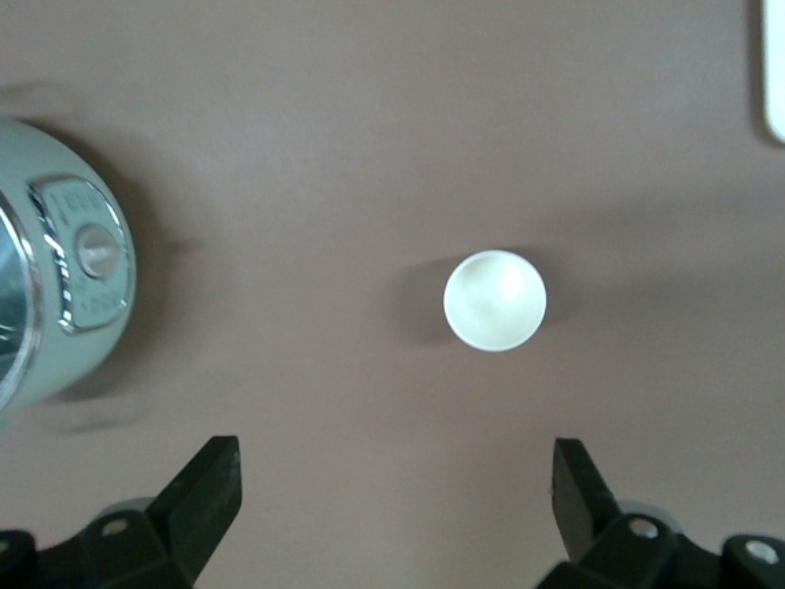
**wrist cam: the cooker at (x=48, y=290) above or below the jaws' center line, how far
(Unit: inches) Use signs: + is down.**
-1

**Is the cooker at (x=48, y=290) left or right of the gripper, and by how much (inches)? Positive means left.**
+10

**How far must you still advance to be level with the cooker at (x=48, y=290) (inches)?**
8

